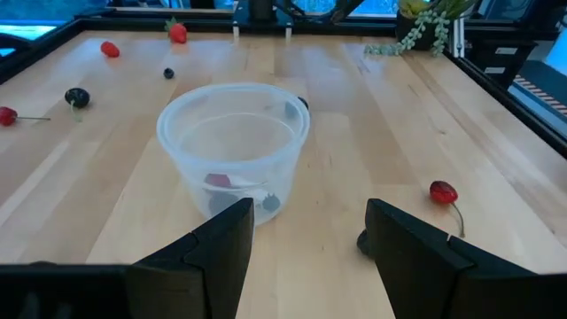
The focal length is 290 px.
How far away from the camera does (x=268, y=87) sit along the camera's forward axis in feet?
0.789

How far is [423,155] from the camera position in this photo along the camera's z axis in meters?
0.315

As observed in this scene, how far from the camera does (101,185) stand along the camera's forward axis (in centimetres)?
26.2

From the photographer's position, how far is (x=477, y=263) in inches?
2.36

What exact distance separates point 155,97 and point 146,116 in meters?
0.045

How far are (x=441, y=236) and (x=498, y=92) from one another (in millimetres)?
471

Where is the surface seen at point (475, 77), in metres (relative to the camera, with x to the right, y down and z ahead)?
(0.319, -0.143, 0.480)

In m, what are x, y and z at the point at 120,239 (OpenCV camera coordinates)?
(-0.129, 0.060, 0.221)

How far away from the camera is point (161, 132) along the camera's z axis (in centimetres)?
18.9

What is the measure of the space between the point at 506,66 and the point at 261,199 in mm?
729

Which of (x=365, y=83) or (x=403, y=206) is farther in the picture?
(x=365, y=83)

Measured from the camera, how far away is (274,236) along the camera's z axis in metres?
0.230

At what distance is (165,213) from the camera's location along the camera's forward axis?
0.791ft

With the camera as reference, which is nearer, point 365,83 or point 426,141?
point 426,141

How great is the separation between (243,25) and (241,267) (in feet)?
1.886

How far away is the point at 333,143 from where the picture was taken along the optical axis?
1.061ft

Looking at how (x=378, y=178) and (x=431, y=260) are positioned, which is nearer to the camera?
(x=431, y=260)

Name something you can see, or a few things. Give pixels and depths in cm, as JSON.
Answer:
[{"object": "red berry", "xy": [219, 180], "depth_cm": 17.6}]
